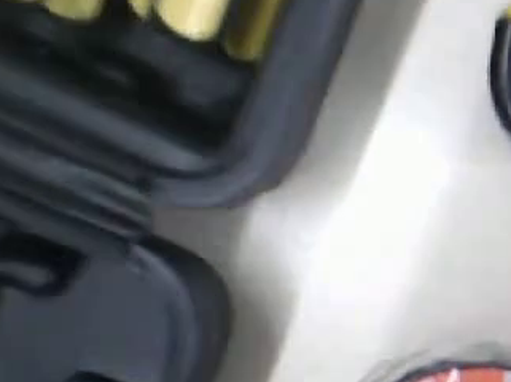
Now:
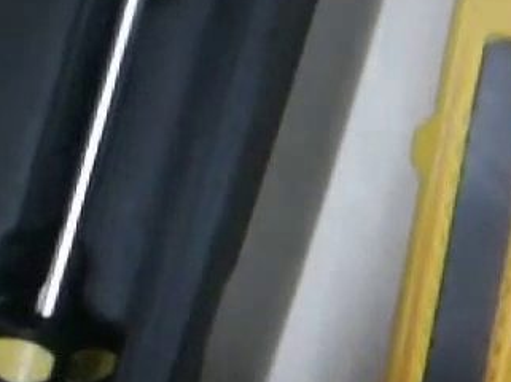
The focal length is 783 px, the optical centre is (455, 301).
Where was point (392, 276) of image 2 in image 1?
out of view
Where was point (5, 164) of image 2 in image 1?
out of view
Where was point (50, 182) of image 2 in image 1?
out of view
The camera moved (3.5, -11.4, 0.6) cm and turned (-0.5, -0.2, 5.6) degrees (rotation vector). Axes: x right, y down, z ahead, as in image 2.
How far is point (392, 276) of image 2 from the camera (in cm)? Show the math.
In image 1: out of view, so can't triangulate
Depth ≈ 13.0 cm
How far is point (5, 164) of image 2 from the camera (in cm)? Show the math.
In image 1: out of view, so can't triangulate
Depth ≈ 11.1 cm
